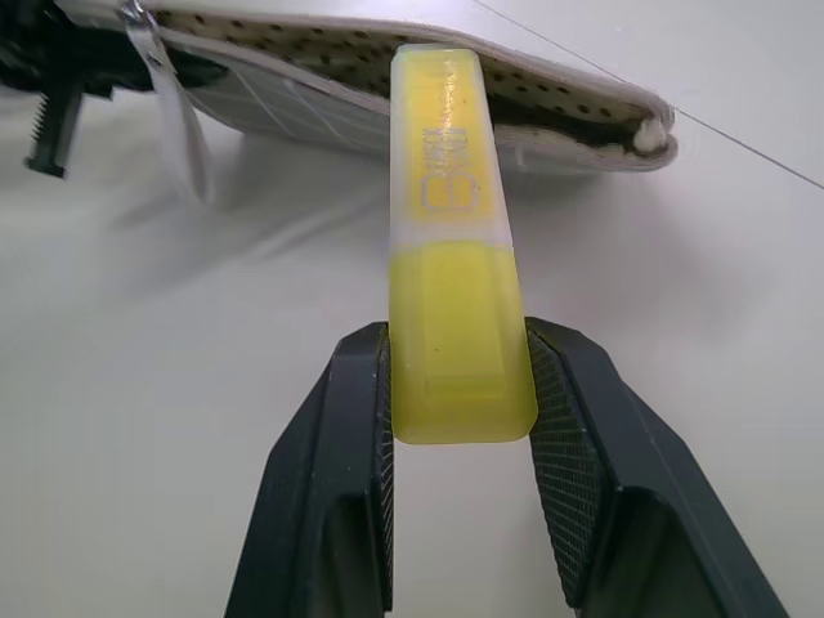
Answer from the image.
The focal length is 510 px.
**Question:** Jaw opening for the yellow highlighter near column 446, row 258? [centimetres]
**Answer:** 2.4 centimetres.

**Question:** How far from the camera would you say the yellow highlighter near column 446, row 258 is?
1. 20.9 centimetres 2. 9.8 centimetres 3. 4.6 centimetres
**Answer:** 2.

